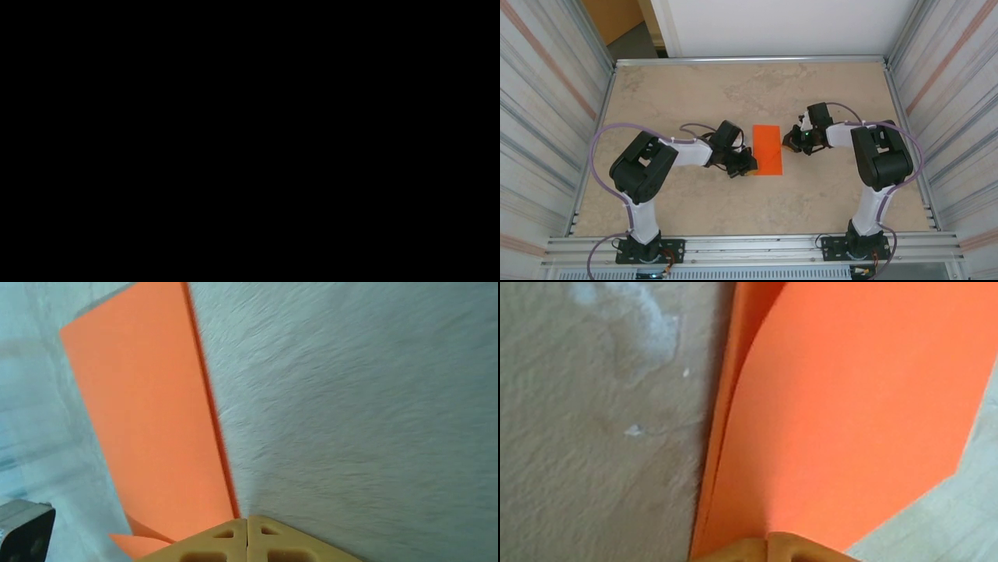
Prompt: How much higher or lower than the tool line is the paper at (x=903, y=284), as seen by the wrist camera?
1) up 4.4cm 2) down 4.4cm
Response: 1

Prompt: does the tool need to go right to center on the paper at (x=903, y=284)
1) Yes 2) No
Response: 1

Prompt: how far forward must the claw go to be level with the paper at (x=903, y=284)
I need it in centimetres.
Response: 1.7cm.

